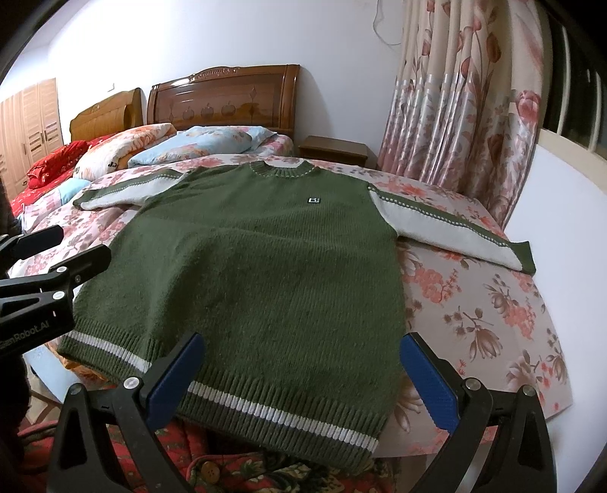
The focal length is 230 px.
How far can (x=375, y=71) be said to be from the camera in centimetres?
122.2

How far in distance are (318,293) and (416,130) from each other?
903 millimetres

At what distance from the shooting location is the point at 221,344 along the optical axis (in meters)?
0.19

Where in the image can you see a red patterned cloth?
(228, 474)

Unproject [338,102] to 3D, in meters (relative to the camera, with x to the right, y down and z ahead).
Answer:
(0.286, -1.248, 1.472)

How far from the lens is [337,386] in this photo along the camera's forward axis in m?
0.17

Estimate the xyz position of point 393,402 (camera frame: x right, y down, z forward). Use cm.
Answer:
(7.6, 11.5, 16.0)

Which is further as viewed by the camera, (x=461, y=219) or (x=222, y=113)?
(x=222, y=113)

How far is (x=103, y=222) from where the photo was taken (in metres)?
0.33

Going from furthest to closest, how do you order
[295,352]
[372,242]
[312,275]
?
[372,242], [312,275], [295,352]

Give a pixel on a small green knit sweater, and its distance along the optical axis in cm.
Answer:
[266,266], 25.1 cm

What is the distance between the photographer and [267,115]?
1.57m

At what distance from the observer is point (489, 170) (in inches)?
18.50

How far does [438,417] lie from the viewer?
6.2 cm

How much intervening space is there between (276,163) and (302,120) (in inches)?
56.11

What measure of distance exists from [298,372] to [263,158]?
549 mm

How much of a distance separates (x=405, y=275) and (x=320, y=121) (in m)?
1.76

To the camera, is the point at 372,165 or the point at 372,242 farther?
the point at 372,165

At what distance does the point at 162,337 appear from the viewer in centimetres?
17.6
